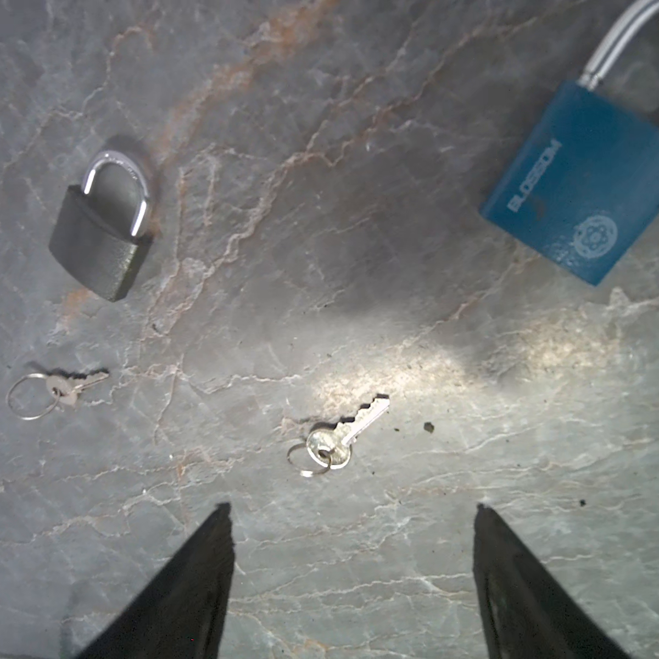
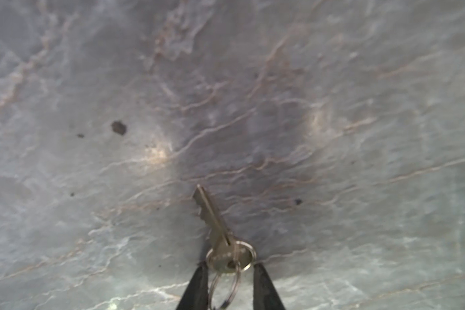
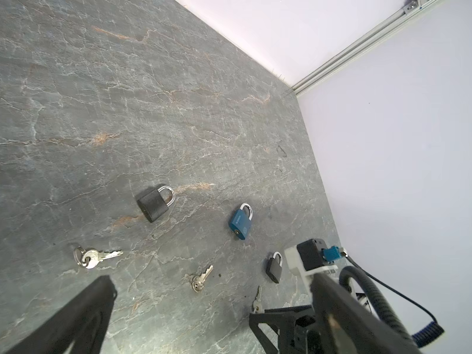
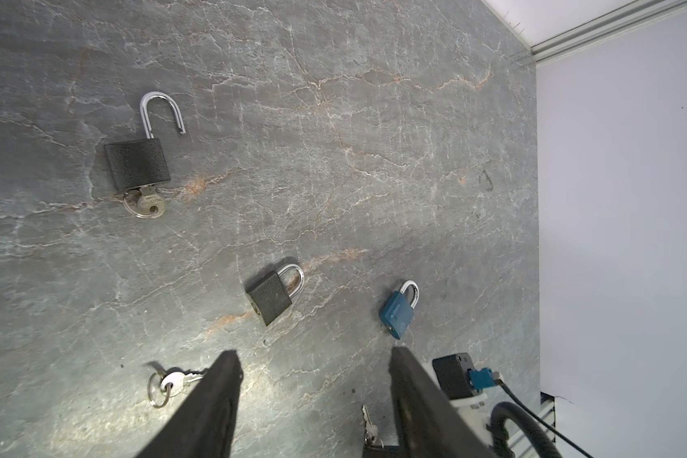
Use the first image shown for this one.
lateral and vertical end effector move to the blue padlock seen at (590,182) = Right: 5.9 cm, up: 7.4 cm.
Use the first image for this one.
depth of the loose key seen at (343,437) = 15.0 cm.
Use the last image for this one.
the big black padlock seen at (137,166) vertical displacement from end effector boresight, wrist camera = Up: 3.2 cm.
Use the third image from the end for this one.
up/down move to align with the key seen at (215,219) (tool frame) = Up: 3.0 cm.
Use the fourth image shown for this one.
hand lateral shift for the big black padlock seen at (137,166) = Left: 10.9 cm.
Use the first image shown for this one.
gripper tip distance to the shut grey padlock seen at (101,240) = 12.5 cm.
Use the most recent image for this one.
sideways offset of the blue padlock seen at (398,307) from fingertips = Right: 10.3 cm.
